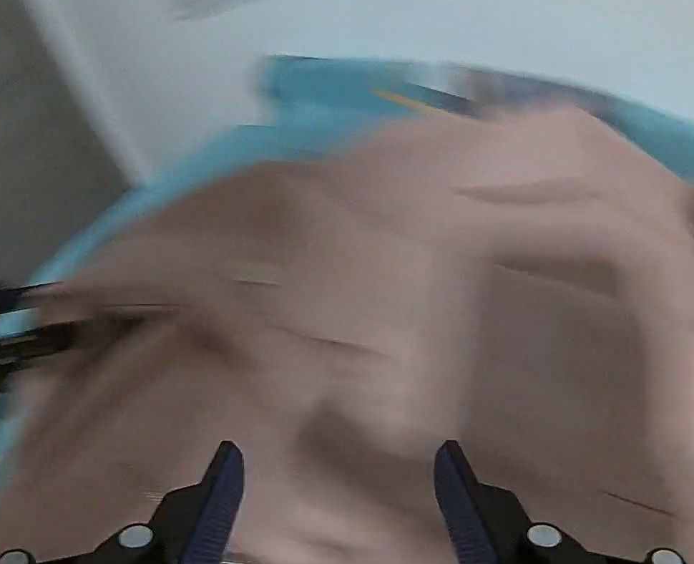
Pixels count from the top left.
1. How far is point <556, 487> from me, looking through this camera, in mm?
Looking through the camera, point <556, 487> is about 139 millimeters away.
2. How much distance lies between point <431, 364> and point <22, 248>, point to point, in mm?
The actual distance between point <431, 364> and point <22, 248> is close to 1380 millimeters.
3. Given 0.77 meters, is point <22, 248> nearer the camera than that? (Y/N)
N
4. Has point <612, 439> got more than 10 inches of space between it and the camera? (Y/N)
N
